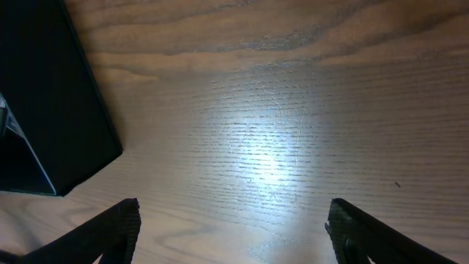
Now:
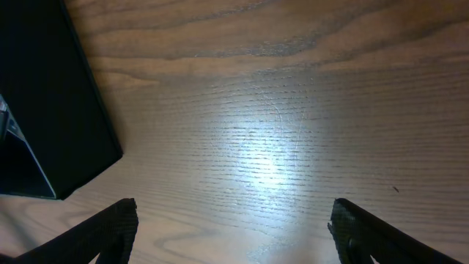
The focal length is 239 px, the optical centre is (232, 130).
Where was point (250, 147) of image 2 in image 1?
[250, 142]
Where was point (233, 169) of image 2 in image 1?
[233, 165]
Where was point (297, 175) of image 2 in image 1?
[298, 171]
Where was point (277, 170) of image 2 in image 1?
[278, 166]
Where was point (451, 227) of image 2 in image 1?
[453, 223]
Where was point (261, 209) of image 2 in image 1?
[262, 205]
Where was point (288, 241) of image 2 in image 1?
[289, 237]
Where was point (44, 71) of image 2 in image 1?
[42, 67]
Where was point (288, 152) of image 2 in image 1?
[289, 148]
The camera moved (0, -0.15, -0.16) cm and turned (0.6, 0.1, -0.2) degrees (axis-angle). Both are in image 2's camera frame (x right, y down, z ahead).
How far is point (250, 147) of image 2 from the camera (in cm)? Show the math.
Match in image 1: (250, 142)
Lens distortion: small
Without the rotation = (250, 142) rotated by (-0.6, -0.1, 0.2) degrees = (250, 145)
Shift in y = 145 - 147 = -2 px, too small to triangulate
Depth by eye ≈ 21.8 cm
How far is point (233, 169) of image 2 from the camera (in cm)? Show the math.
Match in image 1: (233, 165)
Lens distortion: small
Without the rotation = (233, 165) rotated by (-0.6, -0.1, 0.2) degrees = (232, 168)
Shift in x = 232 - 233 = -1 px, too small to triangulate
Depth by eye ≈ 23.5 cm
